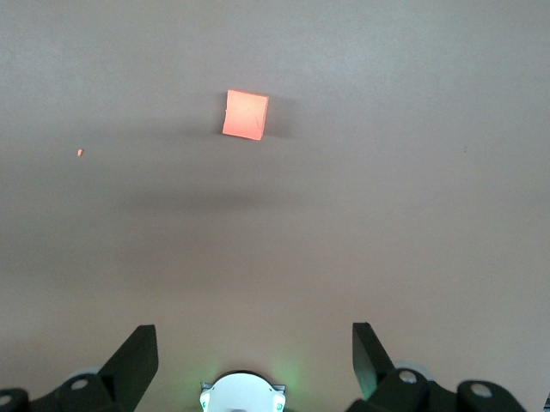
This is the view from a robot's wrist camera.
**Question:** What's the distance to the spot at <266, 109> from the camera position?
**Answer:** Somewhere near 494 mm.

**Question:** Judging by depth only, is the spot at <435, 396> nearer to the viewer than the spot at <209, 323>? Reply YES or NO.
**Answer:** YES.

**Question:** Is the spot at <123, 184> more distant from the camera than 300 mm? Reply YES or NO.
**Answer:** YES.

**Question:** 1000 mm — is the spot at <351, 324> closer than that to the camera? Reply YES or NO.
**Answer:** YES.

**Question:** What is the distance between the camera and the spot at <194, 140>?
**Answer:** Around 558 mm.

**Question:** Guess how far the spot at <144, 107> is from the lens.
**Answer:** It's 542 mm away.

